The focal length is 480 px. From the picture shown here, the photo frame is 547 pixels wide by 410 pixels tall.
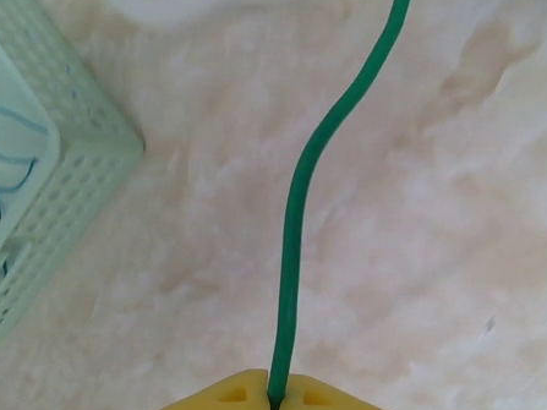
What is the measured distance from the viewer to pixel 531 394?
225mm

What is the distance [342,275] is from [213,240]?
8.7cm

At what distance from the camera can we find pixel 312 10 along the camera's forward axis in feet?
0.890

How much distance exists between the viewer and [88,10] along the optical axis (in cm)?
35.0

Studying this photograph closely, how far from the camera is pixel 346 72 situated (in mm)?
263

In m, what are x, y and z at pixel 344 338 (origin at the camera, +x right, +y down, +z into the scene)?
(0.040, 0.075, 0.267)

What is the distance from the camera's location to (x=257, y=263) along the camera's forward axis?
0.292m

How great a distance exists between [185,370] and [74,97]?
0.622 feet

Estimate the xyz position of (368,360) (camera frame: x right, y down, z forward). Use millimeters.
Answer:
(52, 85, 261)

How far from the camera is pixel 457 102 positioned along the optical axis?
238 mm

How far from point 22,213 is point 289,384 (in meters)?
0.232

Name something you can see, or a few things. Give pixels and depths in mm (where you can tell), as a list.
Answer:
- green cable (299, 207)
- light green basket (72, 132): 263 mm

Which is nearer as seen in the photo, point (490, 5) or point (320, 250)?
point (490, 5)

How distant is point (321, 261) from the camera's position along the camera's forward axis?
273 mm

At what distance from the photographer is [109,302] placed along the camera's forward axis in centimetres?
34.9

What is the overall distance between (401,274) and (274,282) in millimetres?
76

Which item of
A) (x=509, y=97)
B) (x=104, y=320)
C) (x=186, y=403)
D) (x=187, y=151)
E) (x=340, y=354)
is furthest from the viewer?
(x=104, y=320)

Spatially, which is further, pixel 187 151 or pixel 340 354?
pixel 187 151
